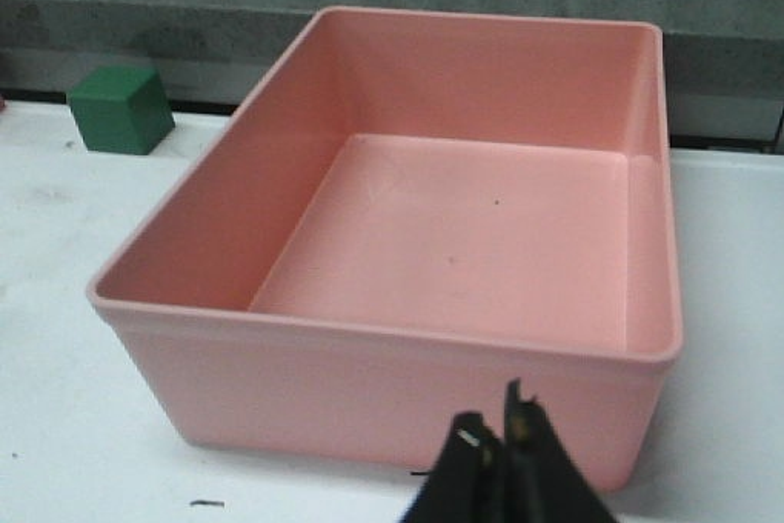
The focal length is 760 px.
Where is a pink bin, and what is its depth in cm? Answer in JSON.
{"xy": [425, 220], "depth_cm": 50.8}
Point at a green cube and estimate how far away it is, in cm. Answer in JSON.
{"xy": [120, 109], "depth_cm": 55.1}
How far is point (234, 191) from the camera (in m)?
0.416
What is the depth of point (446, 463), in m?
0.095
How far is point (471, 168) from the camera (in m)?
0.558
